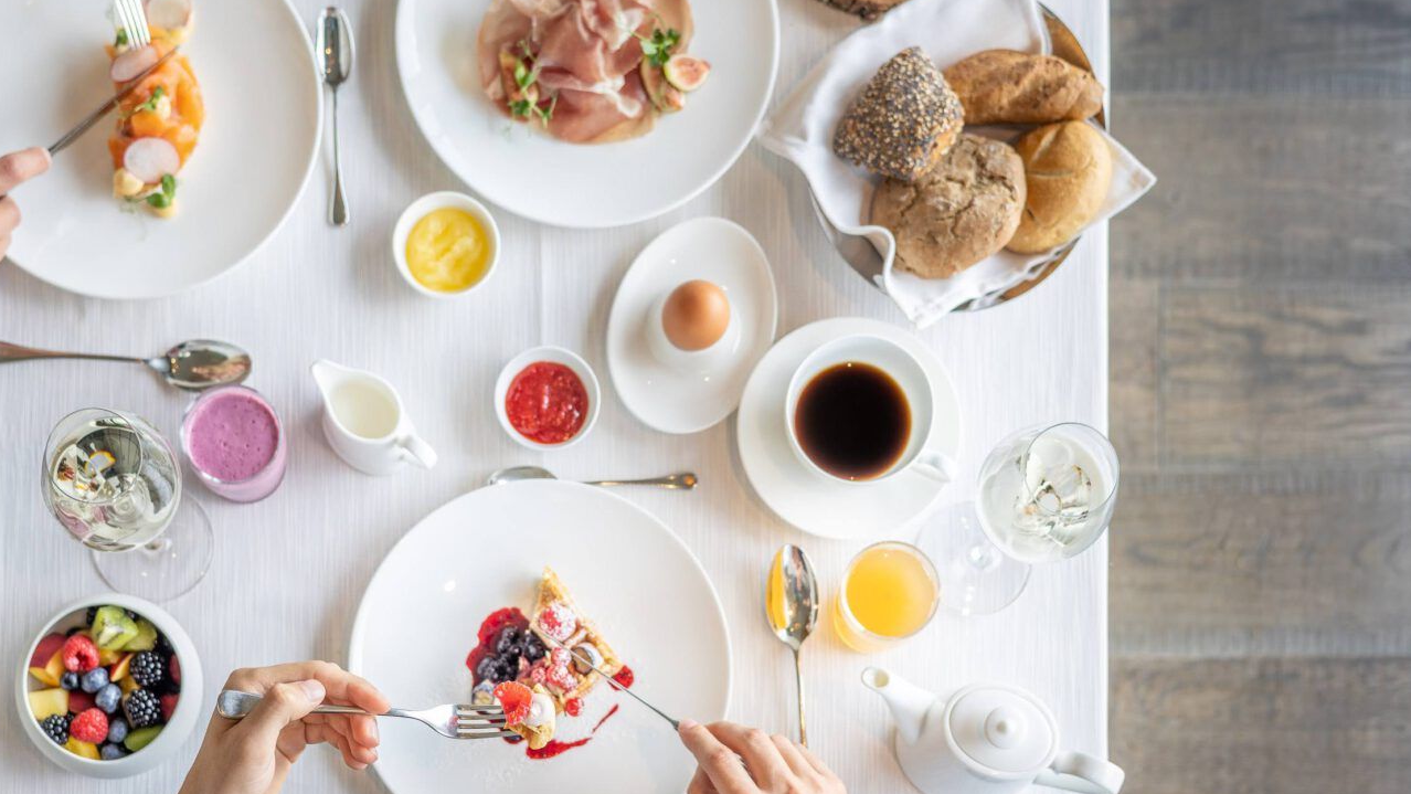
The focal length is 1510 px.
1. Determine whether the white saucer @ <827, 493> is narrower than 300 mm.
Yes
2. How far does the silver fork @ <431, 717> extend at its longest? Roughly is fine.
About 190 mm
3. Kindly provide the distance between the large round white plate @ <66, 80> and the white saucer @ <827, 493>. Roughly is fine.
About 599 mm
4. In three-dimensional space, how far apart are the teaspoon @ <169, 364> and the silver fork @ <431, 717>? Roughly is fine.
About 304 mm
